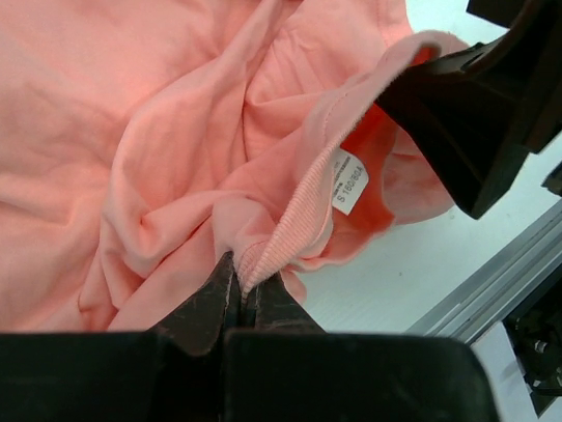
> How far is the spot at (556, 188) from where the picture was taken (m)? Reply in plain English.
It's roughly 0.156 metres from the lens.
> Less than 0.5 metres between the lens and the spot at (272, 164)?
Yes.
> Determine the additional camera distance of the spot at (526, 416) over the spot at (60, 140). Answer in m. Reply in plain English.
0.166 metres more distance.
